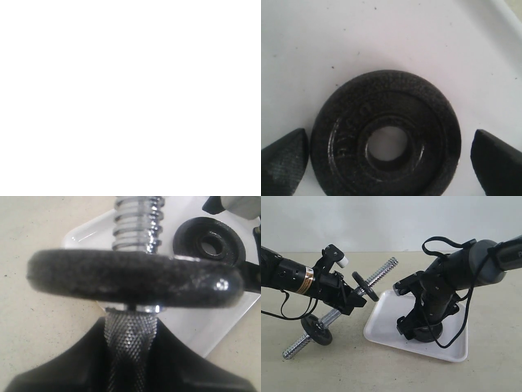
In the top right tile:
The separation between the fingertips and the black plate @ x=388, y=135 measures 1.6 cm.
